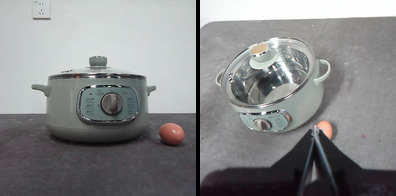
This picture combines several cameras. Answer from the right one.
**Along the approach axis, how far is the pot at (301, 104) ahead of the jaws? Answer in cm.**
27.3 cm

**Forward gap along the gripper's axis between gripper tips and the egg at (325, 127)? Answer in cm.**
26.5 cm

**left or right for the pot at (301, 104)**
Left

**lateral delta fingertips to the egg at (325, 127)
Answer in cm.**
Right by 2.1 cm

